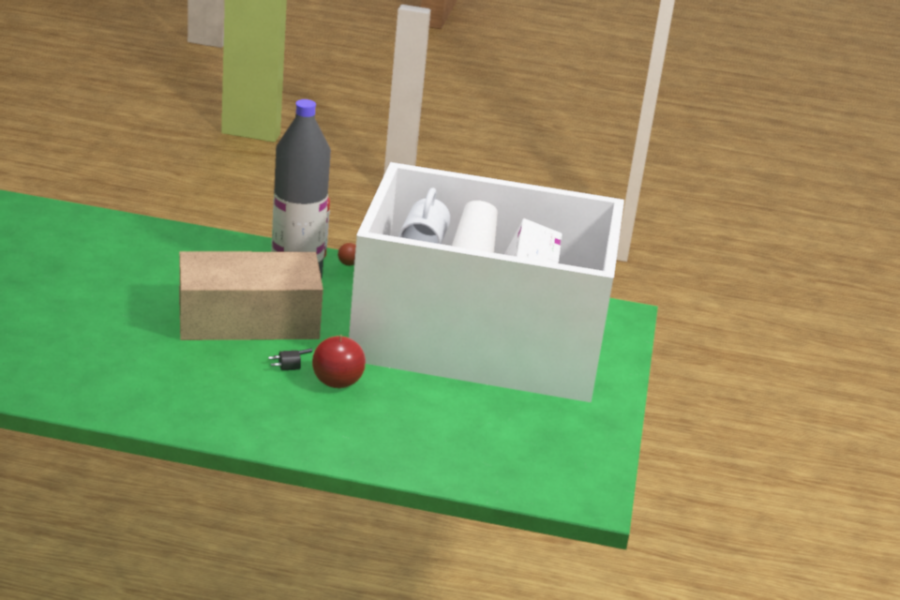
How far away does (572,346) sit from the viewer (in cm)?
225.1

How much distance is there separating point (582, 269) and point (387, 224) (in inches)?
15.00

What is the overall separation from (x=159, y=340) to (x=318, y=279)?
0.261 m

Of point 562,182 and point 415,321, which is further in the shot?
point 562,182

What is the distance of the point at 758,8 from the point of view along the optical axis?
590.6 cm

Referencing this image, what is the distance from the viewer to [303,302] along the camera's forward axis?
233.0 cm

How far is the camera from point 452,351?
7.508ft

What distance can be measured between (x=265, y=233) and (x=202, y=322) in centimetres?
163.2

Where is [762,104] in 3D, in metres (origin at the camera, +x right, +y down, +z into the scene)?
(1.048, -0.655, 5.052)

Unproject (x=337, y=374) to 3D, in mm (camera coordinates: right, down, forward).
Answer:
(-166, 110, 2217)

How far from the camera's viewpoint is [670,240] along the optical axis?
4132 mm

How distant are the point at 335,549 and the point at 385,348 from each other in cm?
71.6

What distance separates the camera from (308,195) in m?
2.419

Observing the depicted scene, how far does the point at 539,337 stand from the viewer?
2253 millimetres

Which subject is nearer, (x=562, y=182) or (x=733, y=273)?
(x=733, y=273)

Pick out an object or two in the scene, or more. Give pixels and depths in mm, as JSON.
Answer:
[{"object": "box", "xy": [249, 295], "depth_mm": 2308}, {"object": "plug", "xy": [288, 360], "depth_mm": 2273}]

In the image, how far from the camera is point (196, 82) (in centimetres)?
474.1

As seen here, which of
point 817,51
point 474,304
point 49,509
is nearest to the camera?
point 474,304
